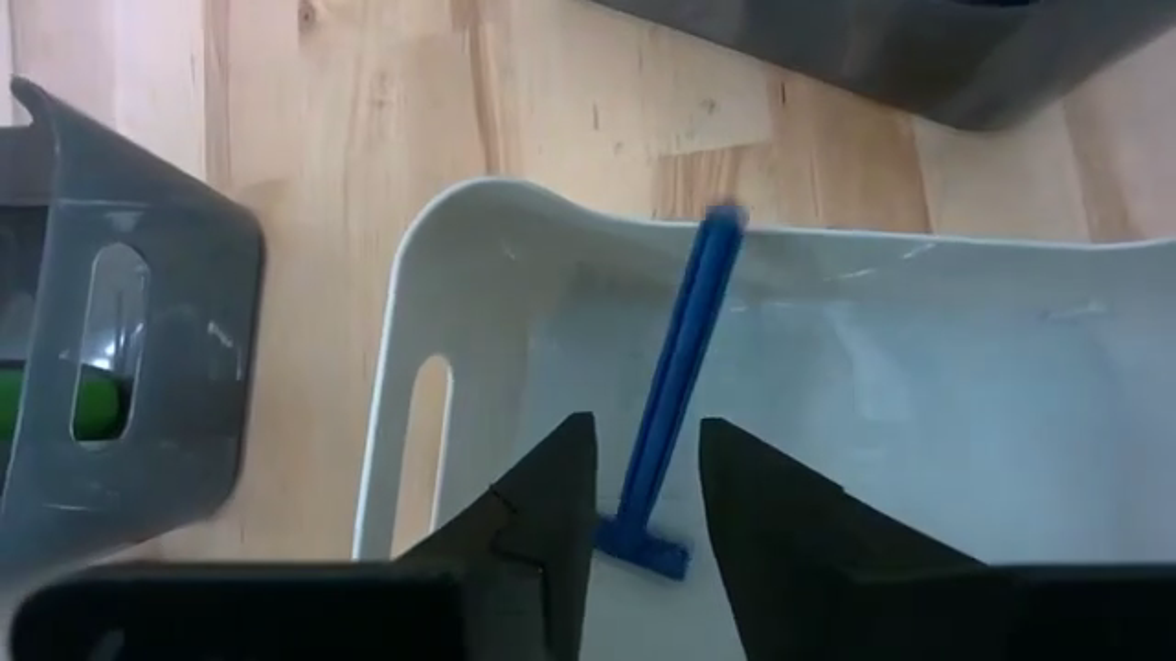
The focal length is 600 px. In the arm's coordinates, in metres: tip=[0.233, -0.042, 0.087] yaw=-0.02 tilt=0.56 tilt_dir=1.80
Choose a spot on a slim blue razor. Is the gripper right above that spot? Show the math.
Slim blue razor: pixel (671, 414)
Spot straight below the gripper: (660, 444)
Error right in the picture ~ 0.004 m
Error up in the picture ~ 0.007 m
Picture right, in the arm's axes = (cos(yaw), sin(yaw)) = (cos(-0.02), sin(-0.02)) = (1.000, -0.020)
Picture up, in the arm's axes = (-sin(yaw), cos(yaw)) = (0.020, 1.000)
Move = error right * picture right + error up * picture up = 0.004 * (1.000, -0.020) + 0.007 * (0.020, 1.000) = (0.004, 0.007) m
Goal = tip + move = (0.233, -0.042) + (0.004, 0.007) = (0.237, -0.035) m
Length of the move = sqrt(0.004**2 + 0.007**2) = 0.008 m
Lined up (within 0.02 m)? 0.008 < 0.02, so yes
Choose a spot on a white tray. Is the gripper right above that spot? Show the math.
White tray: pixel (395, 423)
Spot straight below the gripper: (660, 444)
Error right in the picture ~ -0.055 m
Error up in the picture ~ 0.004 m
Picture right, in the arm's axes = (cos(yaw), sin(yaw)) = (cos(-0.02), sin(-0.02)) = (1.000, -0.020)
Picture up, in the arm's axes = (-sin(yaw), cos(yaw)) = (0.020, 1.000)
Move = error right * picture right + error up * picture up = -0.055 * (1.000, -0.020) + 0.004 * (0.020, 1.000) = (-0.055, 0.005) m
Goal = tip + move = (0.233, -0.042) + (-0.055, 0.005) = (0.178, -0.037) m
Length of the move = sqrt((-0.055)**2 + 0.005**2) = 0.055 m
Lined up (within 0.02 m)? 0.055 >= 0.02, so no
